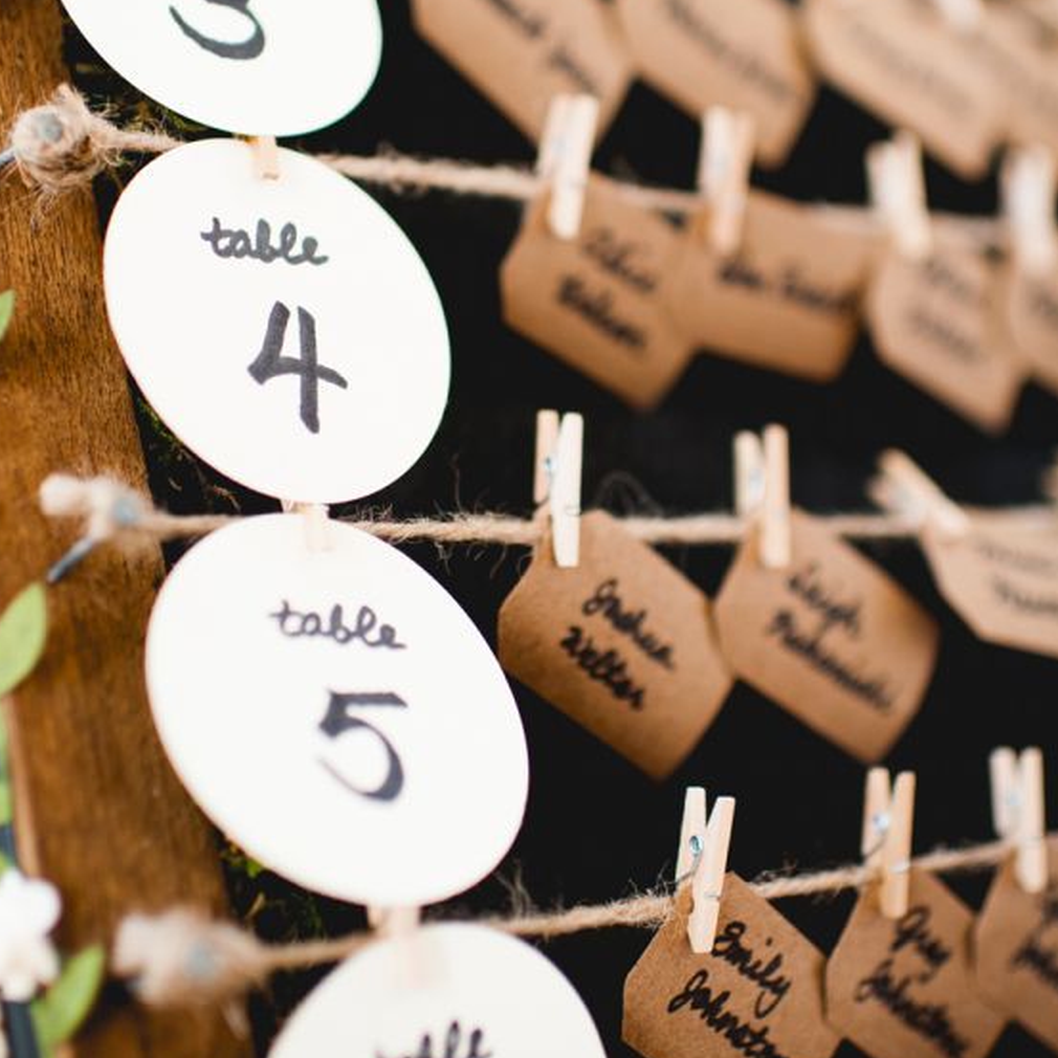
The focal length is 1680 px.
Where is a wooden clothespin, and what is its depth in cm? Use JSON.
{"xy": [705, 863], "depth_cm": 33.7}
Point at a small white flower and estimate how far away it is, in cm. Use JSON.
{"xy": [16, 936], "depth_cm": 27.2}
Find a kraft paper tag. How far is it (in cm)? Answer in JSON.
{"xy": [733, 1013], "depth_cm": 35.0}
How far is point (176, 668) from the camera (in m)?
0.282
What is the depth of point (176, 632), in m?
0.286
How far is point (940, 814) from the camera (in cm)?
42.6
